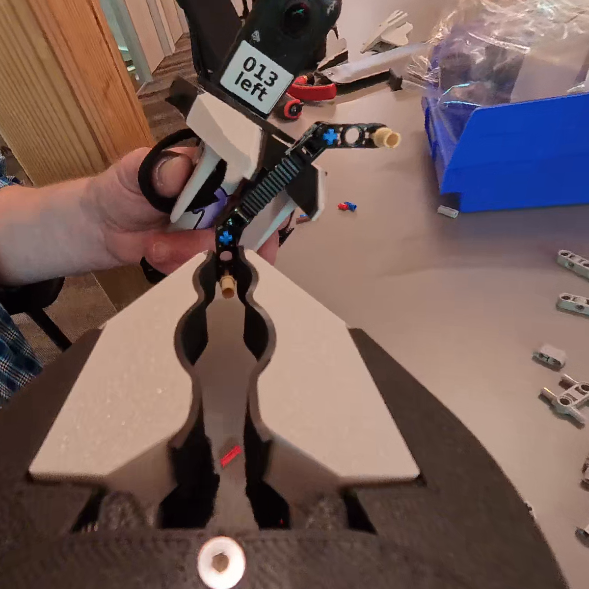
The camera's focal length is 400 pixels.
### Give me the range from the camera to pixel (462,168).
~35.9 cm

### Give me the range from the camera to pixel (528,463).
~24.3 cm

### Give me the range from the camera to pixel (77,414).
~6.7 cm

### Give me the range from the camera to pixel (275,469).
~7.3 cm

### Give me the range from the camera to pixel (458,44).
~40.6 cm

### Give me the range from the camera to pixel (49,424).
~6.4 cm

